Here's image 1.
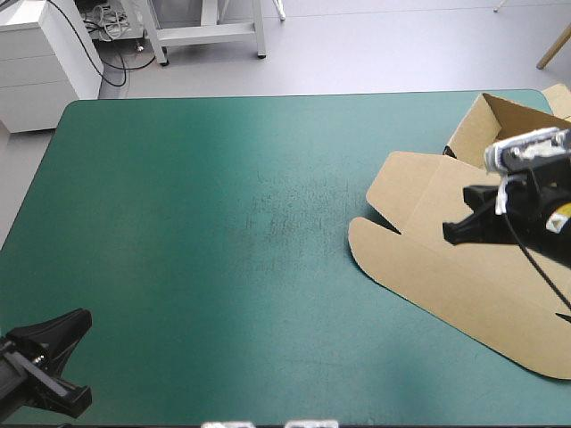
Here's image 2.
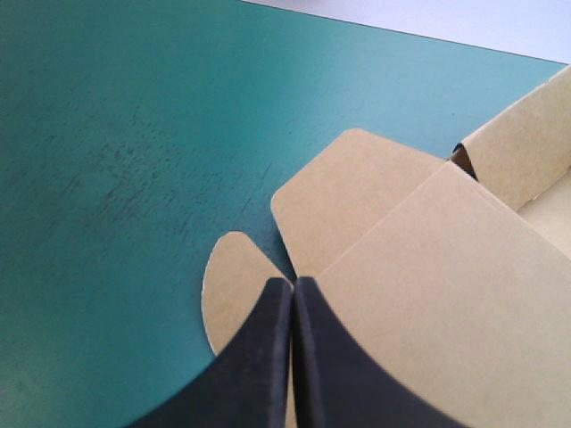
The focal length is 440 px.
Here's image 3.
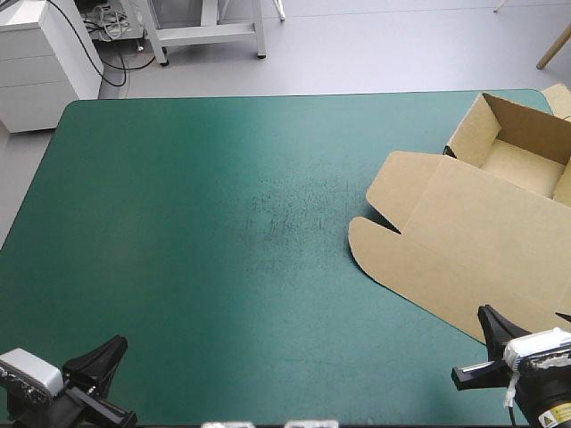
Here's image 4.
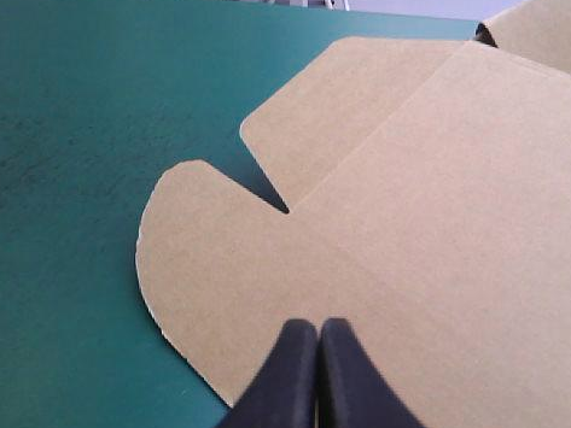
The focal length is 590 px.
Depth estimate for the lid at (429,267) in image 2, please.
377 millimetres
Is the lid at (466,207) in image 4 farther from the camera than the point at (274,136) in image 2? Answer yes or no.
No
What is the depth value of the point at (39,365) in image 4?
320 millimetres
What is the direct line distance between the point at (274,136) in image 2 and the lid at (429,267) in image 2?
253 millimetres
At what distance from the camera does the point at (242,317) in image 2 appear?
413 millimetres
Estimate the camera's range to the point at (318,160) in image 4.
386 millimetres
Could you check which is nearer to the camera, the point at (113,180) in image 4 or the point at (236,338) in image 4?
The point at (236,338) in image 4
